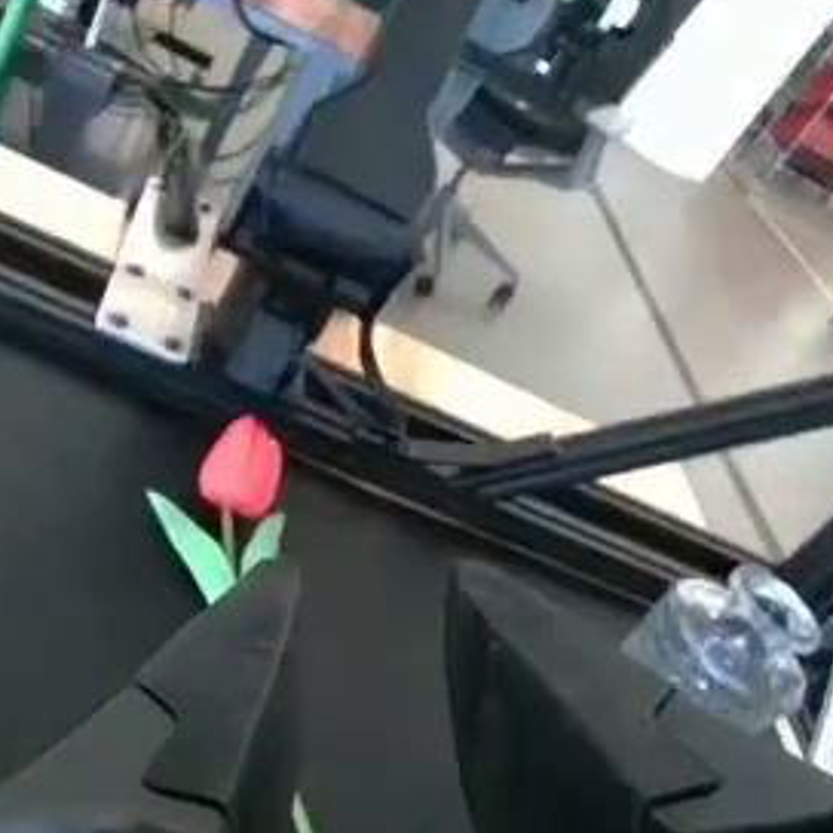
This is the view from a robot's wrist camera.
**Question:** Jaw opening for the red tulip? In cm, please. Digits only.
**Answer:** 3.6

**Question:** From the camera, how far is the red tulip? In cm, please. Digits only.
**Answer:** 45.1

